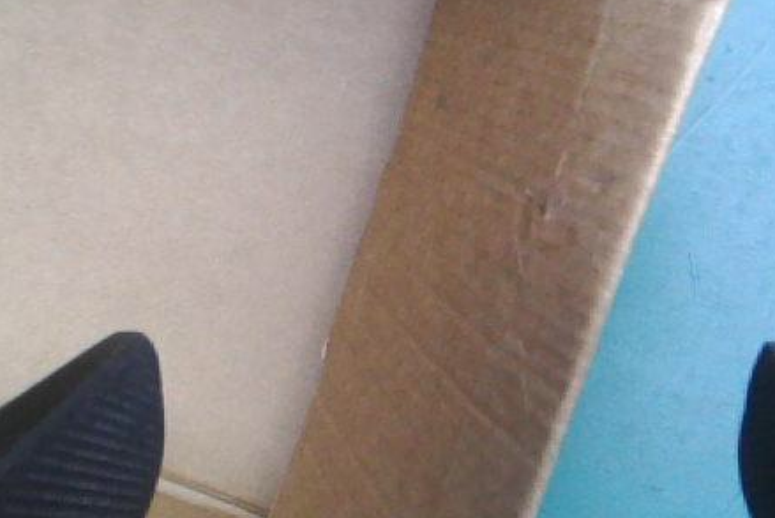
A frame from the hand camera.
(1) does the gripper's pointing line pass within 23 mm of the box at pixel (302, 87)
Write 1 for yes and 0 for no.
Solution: 0
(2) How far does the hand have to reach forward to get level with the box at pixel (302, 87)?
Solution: 146 mm
